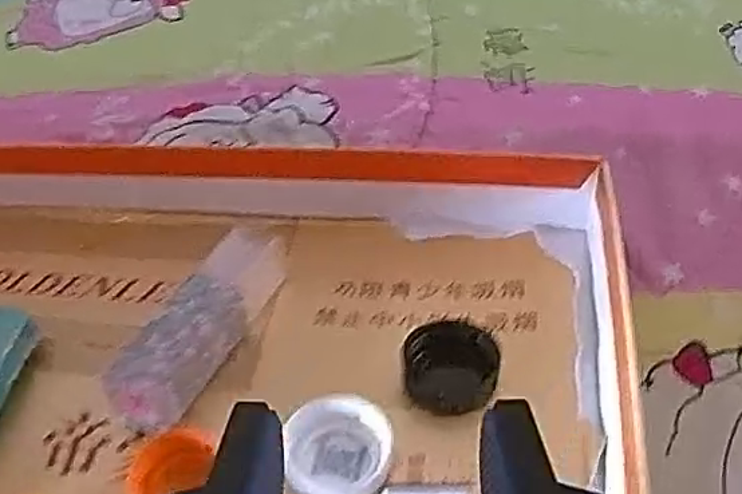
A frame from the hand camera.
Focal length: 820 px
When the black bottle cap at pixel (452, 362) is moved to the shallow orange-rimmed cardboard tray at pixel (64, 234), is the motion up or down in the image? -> up
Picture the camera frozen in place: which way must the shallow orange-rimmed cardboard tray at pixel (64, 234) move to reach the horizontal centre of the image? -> right
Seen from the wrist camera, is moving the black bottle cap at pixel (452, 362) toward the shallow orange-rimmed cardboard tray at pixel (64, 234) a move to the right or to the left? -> left
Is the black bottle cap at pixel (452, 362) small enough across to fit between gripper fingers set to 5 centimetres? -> yes
